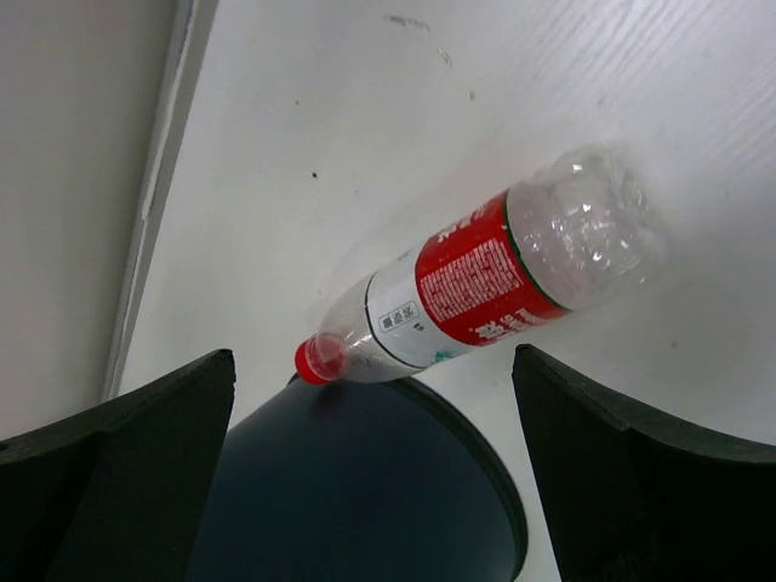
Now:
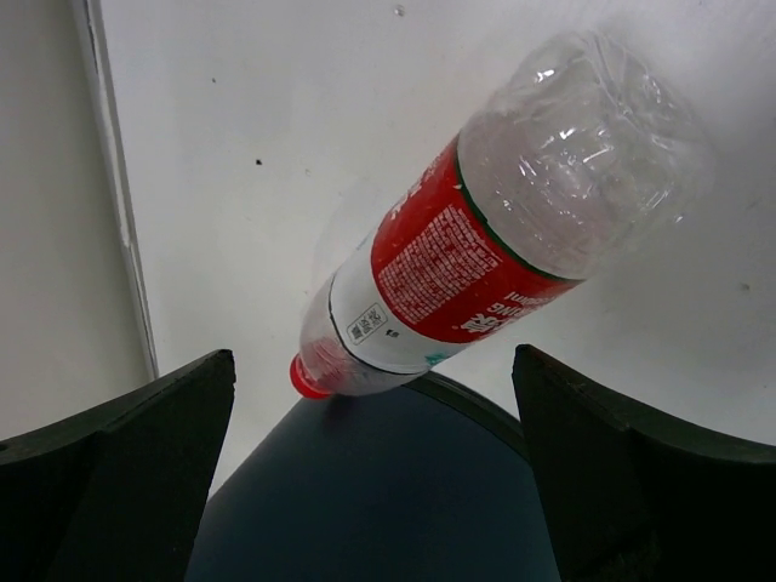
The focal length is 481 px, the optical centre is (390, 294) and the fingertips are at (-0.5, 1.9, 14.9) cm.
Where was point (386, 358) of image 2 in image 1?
[405, 348]
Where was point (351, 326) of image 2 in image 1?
[383, 317]
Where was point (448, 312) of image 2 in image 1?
[470, 316]
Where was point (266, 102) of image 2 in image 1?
[339, 132]
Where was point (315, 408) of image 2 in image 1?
[309, 392]
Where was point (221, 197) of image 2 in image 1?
[266, 196]
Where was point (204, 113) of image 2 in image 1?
[277, 126]
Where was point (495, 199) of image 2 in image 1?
[528, 240]
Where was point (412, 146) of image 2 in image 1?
[455, 191]
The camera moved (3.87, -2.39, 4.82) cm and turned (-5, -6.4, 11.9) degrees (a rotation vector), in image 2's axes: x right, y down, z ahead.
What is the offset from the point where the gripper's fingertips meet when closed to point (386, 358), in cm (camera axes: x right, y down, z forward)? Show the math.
In image 1: (405, 348)
Lens distortion: small
With the camera's turn undone = (405, 348) rotated by (5, 6.4, -11.9) degrees = (465, 297)
Shift in x = 465 - 386 = 79 px
Pixels from centre = 465 - 390 = 75 px
Depth = (focal length × move right - pixels from centre × move ahead) / shift = (481 × 3.87 - 75 × 4.82) / 79 = (1861.47 - 361.5) / 79 = 1499.97 / 79 = 19.0 cm
Right of the camera = (x - centre x) × depth / focal length = (386 - 390) × 19.0 / 481 = -0.2 cm
Down from the camera = (y - centre y) × depth / focal length = (358 - 294) × 19.0 / 481 = 2.5 cm
From the fingertips = (right, down, depth) - fingertips = (-0.2, 2.5, 19.0) - (-0.5, 1.9, 14.9) = (0.3, 0.6, 4.1) cm
Would closing now pinch that exact spot? no
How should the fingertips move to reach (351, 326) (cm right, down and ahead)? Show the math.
In image 1: (383, 317)
Lens distortion: small
With the camera's turn undone = (383, 317) rotated by (5, 6.4, -11.9) degrees = (437, 271)
Shift in x = 437 - 351 = 86 px
Pixels from centre = 437 - 390 = 47 px
Depth = (focal length × move right - pixels from centre × move ahead) / shift = (481 × 3.87 - 47 × 4.82) / 86 = (1861.47 - 226.54) / 86 = 1634.93 / 86 = 19.0 cm
Right of the camera = (x - centre x) × depth / focal length = (351 - 390) × 19.0 / 481 = -1.5 cm
Down from the camera = (y - centre y) × depth / focal length = (326 - 294) × 19.0 / 481 = 1.3 cm
From the fingertips = (right, down, depth) - fingertips = (-1.5, 1.3, 19.0) - (-0.5, 1.9, 14.9) = (-1.0, -0.6, 4.1) cm
Would closing now pinch that exact spot? no
